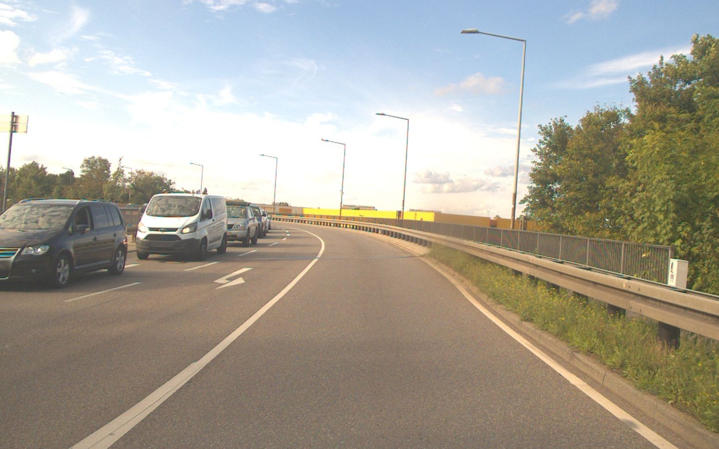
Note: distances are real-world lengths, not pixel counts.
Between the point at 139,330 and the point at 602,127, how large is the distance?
790 inches

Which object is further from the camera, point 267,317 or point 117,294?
point 117,294

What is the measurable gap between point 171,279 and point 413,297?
5.69 m

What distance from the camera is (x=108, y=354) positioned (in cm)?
719

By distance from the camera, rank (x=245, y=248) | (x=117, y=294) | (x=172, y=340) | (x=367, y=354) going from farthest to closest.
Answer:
(x=245, y=248) > (x=117, y=294) > (x=172, y=340) > (x=367, y=354)

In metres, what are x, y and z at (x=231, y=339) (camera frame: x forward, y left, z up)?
(8.07, 1.53, -1.32)

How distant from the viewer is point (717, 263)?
11.7 meters

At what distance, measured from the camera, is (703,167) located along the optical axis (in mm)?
13228

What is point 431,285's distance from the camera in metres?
14.3

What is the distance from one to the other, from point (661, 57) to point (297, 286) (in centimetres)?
1718

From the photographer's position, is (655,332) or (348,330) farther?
(348,330)

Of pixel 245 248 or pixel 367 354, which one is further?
pixel 245 248

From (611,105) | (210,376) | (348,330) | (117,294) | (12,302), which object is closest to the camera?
(210,376)

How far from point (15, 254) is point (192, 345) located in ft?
19.9

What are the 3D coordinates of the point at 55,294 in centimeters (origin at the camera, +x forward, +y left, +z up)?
(1195, 536, -117)

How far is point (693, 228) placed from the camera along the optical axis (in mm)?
13030

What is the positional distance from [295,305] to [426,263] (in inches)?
419

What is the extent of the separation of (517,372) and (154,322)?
503cm

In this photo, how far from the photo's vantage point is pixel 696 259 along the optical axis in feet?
44.6

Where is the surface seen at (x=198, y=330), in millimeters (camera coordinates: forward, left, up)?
(8680, 2067, -1297)

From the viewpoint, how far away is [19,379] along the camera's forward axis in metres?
6.11

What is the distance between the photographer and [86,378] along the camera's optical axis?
617cm

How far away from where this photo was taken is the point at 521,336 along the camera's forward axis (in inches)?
335
